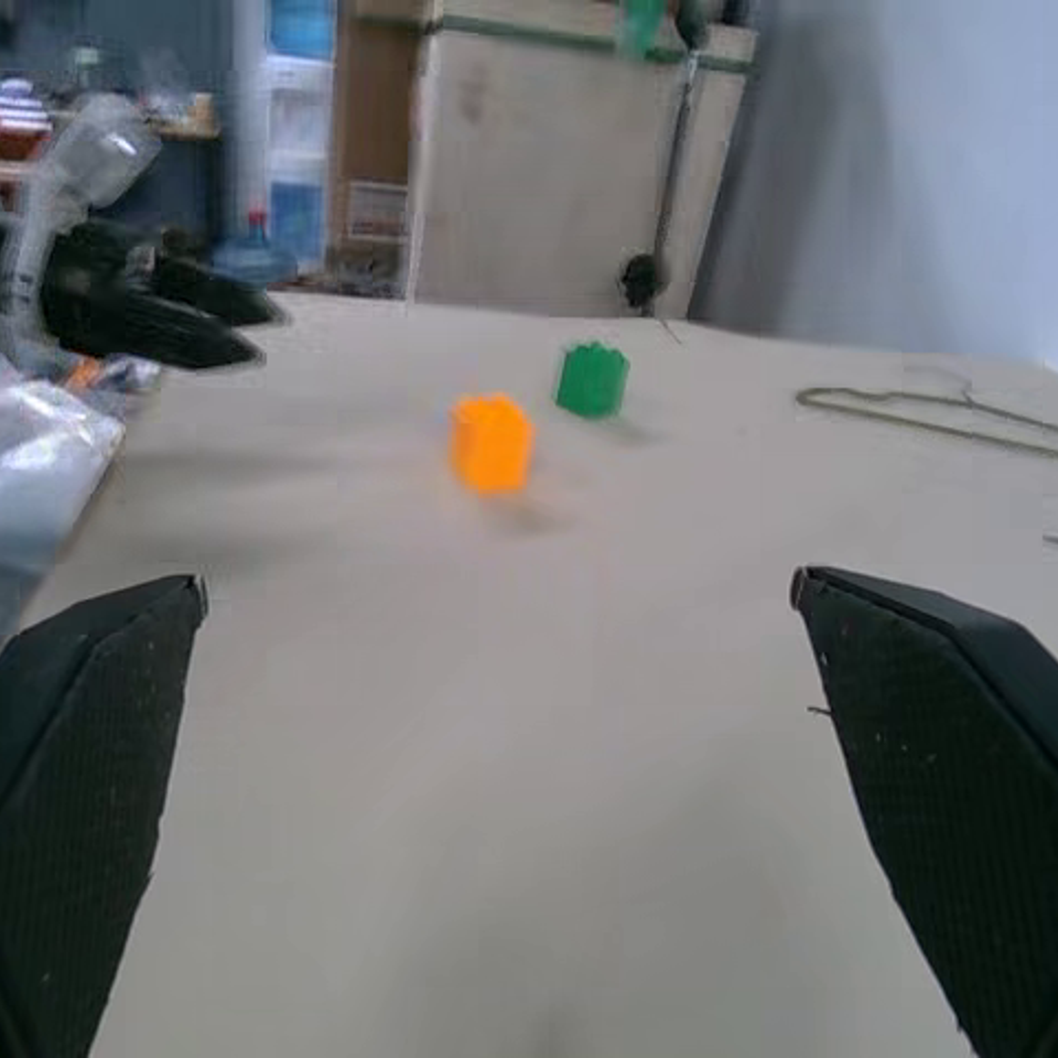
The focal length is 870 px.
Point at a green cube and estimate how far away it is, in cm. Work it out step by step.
Position in the image: (594, 373)
Edges: (586, 417), (598, 343)
Apparent span = √((598 - 586)² + (417 - 343)²) = 75 px
Physical span ≈ 4.9 cm
Depth = focal length · physical span / apparent span = 870 · 4.9 / 75 = 56.8 cm
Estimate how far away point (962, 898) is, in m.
0.07
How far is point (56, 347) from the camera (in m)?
0.40
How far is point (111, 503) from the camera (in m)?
0.40
